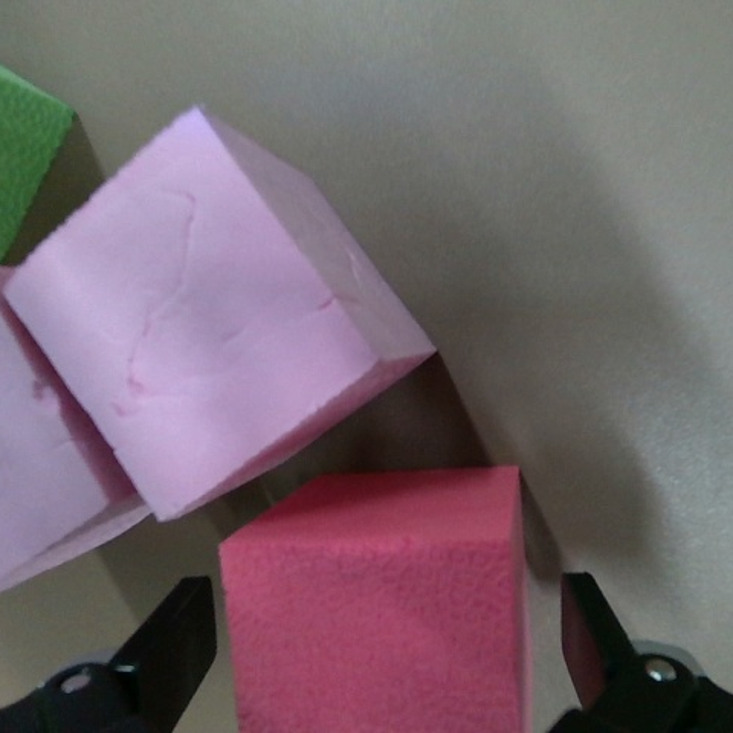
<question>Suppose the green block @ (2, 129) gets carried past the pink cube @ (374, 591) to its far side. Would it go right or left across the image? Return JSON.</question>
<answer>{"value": "right"}</answer>
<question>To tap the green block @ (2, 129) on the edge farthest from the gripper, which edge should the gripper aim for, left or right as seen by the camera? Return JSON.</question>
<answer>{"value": "left"}</answer>
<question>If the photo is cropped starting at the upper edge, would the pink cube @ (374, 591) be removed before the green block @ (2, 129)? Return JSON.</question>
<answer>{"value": "no"}</answer>
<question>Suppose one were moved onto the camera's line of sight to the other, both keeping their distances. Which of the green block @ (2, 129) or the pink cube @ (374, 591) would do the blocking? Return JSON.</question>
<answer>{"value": "the pink cube"}</answer>
